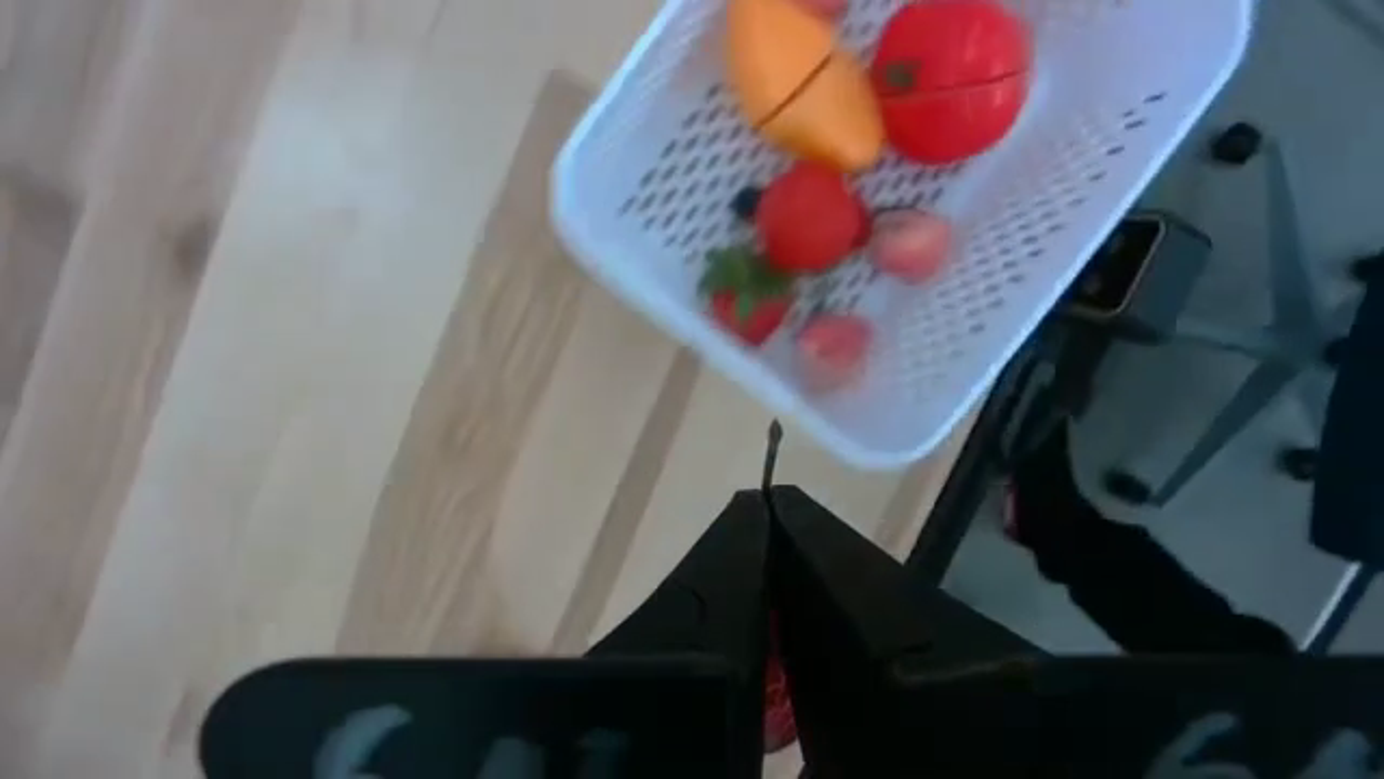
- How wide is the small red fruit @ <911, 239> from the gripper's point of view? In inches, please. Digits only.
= 1.2
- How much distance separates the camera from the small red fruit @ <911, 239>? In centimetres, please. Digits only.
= 27.6
